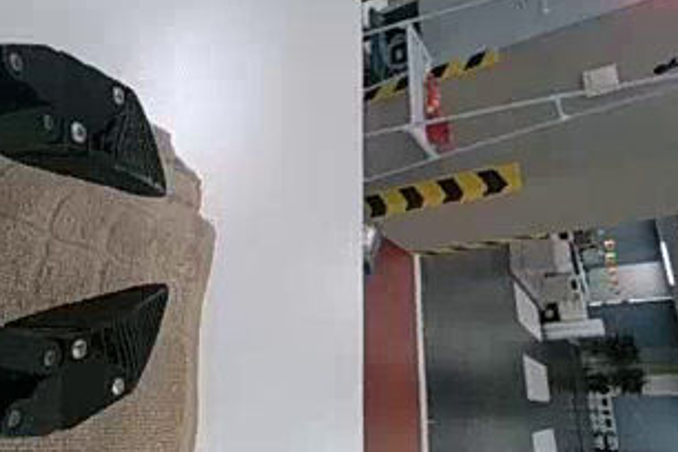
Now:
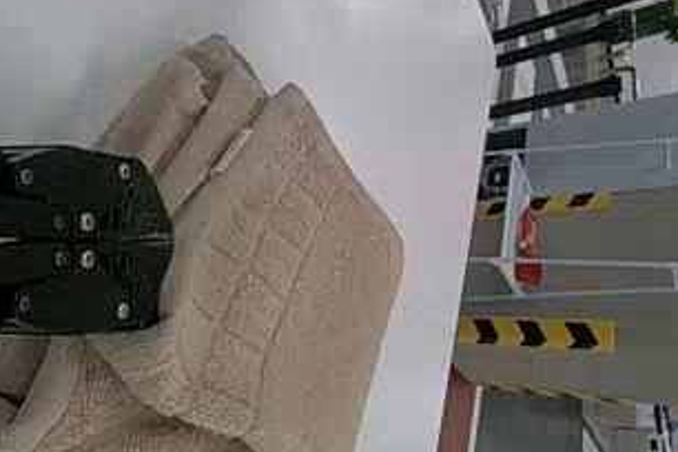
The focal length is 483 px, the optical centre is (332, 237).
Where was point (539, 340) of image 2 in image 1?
[458, 193]
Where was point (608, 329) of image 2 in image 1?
[513, 169]
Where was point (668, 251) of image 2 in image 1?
[552, 89]
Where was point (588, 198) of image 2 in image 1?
[481, 57]
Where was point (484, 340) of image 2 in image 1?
[411, 206]
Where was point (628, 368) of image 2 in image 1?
[535, 202]
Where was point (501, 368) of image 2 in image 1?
[431, 231]
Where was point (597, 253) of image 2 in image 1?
[496, 105]
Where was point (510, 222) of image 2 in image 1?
[416, 91]
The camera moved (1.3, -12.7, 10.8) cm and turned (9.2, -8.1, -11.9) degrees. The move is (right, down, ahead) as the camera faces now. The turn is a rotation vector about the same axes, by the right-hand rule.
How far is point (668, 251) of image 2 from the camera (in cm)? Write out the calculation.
Same point in image 1: (552, 89)
Lens distortion: small
With the camera's turn undone = (552, 89) rotated by (-9.2, 8.1, 11.9) degrees = (652, 219)
Parallax in y = 219 − 251 = -32 px
Pixels from centre = 219 − 237 = -18 px
Depth = (focal length × move down − pixels from centre × move ahead) ÷ parallax = (483 × (-12.7) − (-18) × 10.8) ÷ (-32) = (-6134.1 − (-194.4)) ÷ (-32) = -5939.7 ÷ (-32) = 185.6 cm
